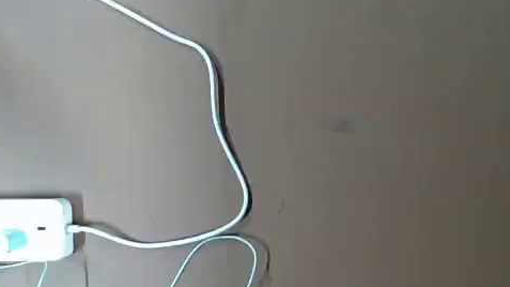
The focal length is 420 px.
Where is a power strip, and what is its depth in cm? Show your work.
Location: (13, 229)
Endpoints: (13, 199), (13, 261)
Size in the image = 261 - 199 = 62 px
Physical size ≈ 8.8 cm
Depth = focal length · physical size / size in the image = 420 · 8.8 / 62 = 59.6 cm
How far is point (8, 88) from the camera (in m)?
0.594
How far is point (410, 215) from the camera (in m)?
0.629
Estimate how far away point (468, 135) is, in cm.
62.4
